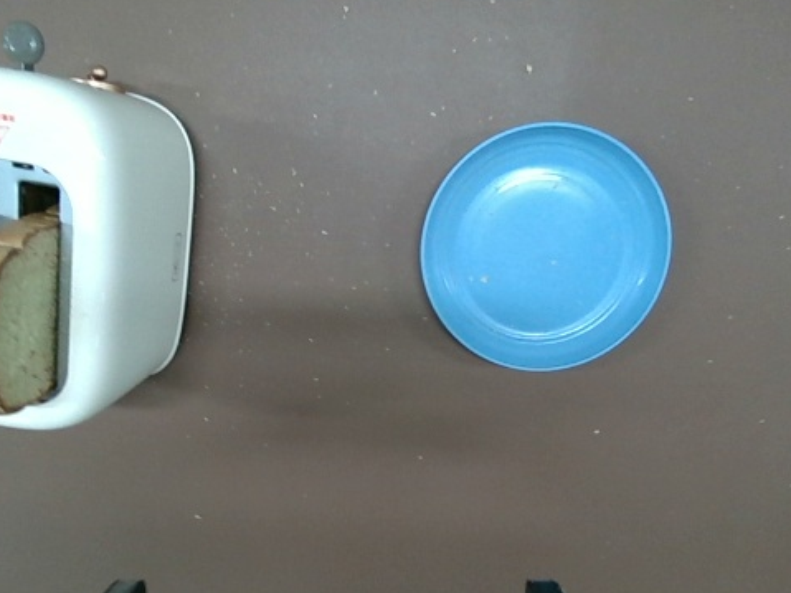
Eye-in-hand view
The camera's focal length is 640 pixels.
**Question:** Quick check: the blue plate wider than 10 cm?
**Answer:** yes

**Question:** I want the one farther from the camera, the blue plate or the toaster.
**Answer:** the blue plate

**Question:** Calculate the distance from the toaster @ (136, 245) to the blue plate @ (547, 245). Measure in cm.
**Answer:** about 31.6 cm

